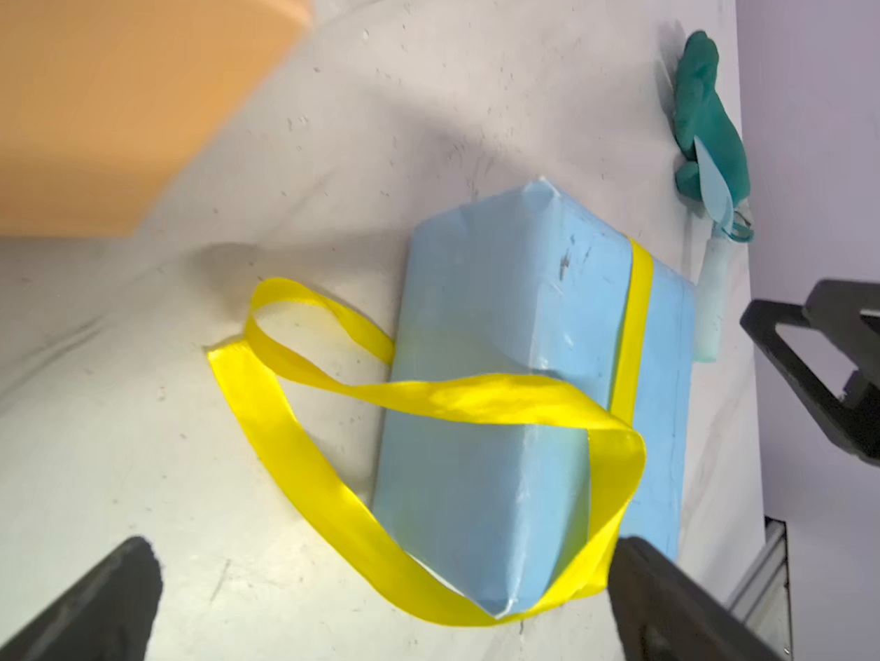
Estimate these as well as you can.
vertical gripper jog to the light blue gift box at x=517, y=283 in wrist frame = Up by 1.9 centimeters.
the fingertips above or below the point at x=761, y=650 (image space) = Above.
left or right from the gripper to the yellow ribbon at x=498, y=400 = Right.
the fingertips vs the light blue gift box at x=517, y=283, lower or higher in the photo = Lower.
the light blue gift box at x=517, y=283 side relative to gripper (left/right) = Right.
